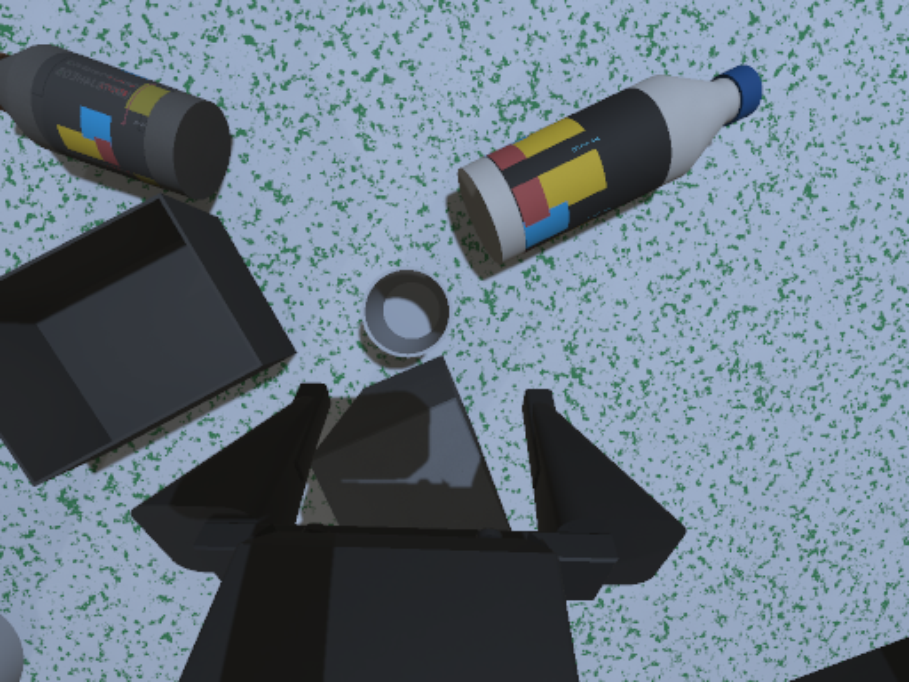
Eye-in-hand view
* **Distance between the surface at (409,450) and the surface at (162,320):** 8.6 in
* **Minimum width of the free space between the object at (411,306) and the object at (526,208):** 1.5 in
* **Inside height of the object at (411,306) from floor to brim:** 2.3 in
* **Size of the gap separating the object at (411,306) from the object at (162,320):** 2.3 in
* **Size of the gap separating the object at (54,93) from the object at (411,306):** 4.7 in
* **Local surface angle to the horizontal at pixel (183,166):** 90 degrees
